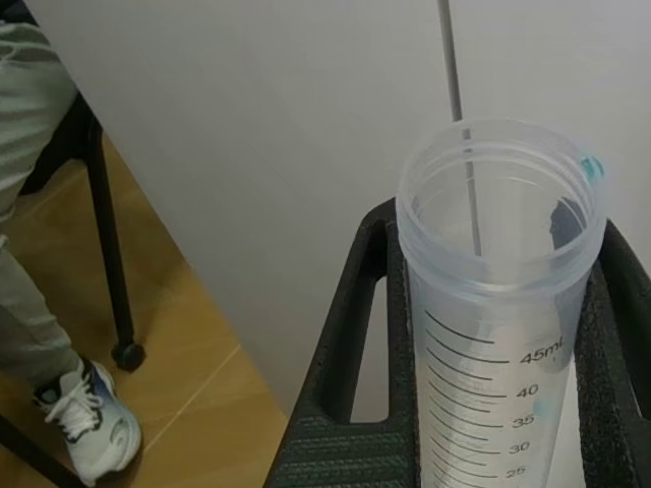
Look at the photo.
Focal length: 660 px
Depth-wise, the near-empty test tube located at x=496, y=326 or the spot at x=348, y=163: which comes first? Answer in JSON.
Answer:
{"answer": "near-empty test tube located at x=496, y=326"}
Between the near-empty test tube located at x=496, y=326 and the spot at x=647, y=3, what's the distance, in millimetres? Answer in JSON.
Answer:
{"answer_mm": 173}
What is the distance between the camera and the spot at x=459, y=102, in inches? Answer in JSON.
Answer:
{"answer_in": 12.4}
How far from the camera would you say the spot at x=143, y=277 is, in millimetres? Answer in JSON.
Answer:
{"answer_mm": 1675}
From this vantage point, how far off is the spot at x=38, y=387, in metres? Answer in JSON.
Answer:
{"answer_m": 1.332}
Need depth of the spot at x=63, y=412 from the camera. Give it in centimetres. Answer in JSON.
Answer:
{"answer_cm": 132.1}
